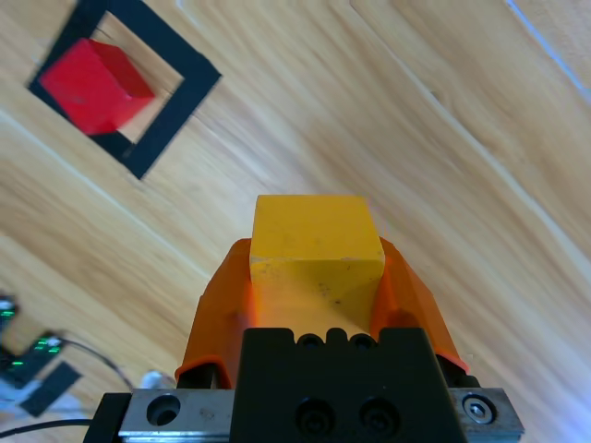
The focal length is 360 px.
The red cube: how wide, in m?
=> Roughly 0.054 m
